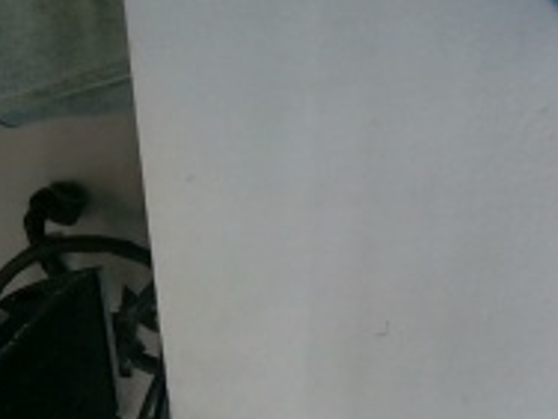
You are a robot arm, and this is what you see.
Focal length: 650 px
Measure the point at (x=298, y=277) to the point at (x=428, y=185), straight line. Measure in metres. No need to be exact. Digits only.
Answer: 0.07
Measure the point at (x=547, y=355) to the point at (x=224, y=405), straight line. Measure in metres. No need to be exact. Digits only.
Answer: 0.15
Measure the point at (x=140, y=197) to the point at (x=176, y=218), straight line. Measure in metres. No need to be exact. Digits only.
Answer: 0.67
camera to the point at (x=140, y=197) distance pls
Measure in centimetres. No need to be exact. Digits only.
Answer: 94
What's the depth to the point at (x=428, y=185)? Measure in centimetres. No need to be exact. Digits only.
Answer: 27
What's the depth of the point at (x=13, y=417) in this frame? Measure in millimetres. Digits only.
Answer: 75
